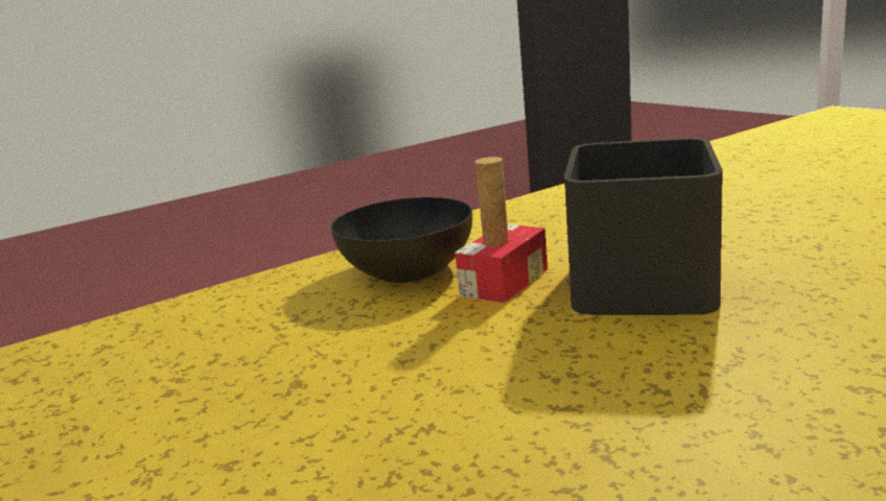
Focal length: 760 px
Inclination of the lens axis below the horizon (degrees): 19
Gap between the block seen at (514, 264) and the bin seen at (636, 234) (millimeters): 23
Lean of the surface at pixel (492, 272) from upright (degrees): 0
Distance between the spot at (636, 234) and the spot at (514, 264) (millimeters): 105
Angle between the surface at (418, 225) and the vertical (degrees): 32
